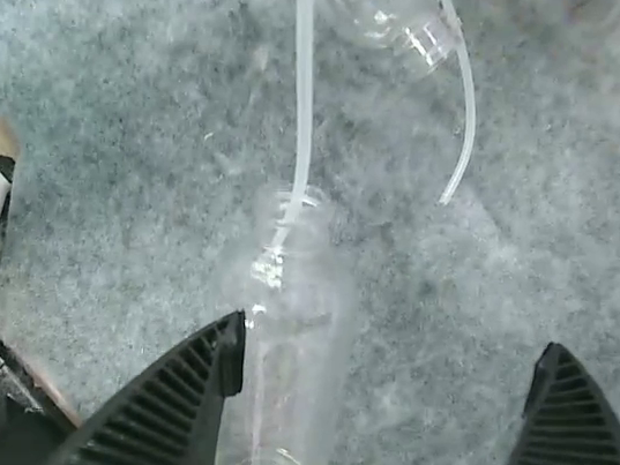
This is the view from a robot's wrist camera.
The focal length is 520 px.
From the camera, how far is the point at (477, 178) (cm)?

19.2

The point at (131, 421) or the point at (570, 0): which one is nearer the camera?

point at (131, 421)

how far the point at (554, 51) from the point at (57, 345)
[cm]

21.4

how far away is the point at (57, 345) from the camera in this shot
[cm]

19.4

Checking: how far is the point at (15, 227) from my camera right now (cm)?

19.3

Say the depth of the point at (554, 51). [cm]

19.3

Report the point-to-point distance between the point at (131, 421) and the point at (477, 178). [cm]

14.7

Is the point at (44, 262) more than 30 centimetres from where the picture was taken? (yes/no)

no

